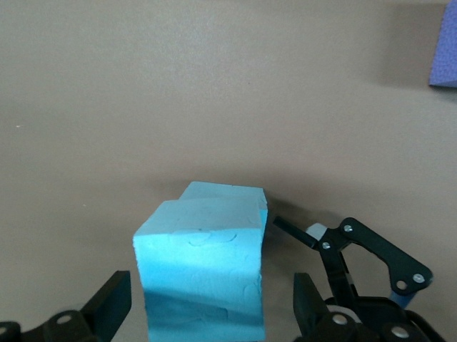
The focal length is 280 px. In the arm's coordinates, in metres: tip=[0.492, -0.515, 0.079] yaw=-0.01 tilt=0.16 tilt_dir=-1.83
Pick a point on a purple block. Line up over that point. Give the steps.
Purple block: at (443, 76)
Going straight down, the gripper lands at: (213, 278)
Gap right in the picture ≈ 0.168 m
Gap up in the picture ≈ 0.120 m
Picture right, in the arm's axes = (cos(yaw), sin(yaw)) = (cos(-0.01), sin(-0.01)) = (1.000, -0.010)
Picture up, in the arm's axes = (-sin(yaw), cos(yaw)) = (0.010, 1.000)
Move = gap right * picture right + gap up * picture up = 0.168 * (1.000, -0.010) + 0.120 * (0.010, 1.000) = (0.169, 0.118) m
Target = tip + move = (0.492, -0.515) + (0.169, 0.118) = (0.661, -0.397) m
Length of the move = sqrt(0.169^2 + 0.118^2) = 0.206 m
Lined up already (within 0.02 m)? 0.206 >= 0.02, so no
